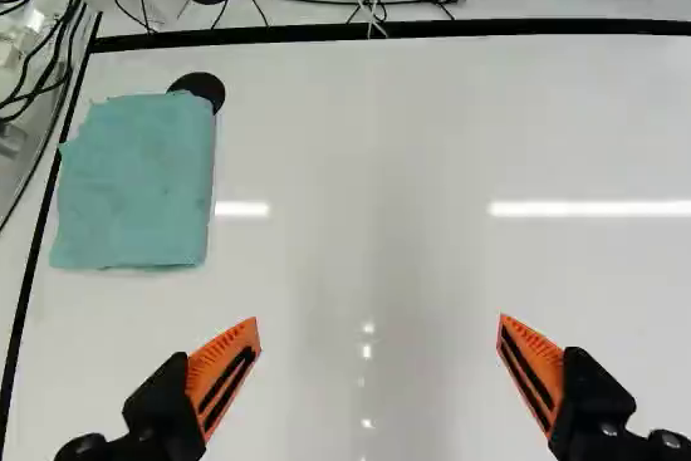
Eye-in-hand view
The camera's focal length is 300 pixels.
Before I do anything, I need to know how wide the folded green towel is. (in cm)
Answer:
20.7 cm
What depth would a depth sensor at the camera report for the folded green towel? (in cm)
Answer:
38.6 cm
